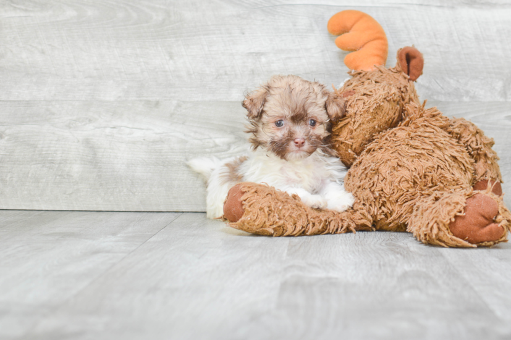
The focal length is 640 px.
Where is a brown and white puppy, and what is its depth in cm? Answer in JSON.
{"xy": [285, 147], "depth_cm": 79.1}
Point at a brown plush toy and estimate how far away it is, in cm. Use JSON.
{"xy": [392, 161], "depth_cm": 78.8}
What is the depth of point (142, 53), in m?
0.965
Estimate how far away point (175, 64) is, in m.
0.964
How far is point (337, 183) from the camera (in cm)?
83.7
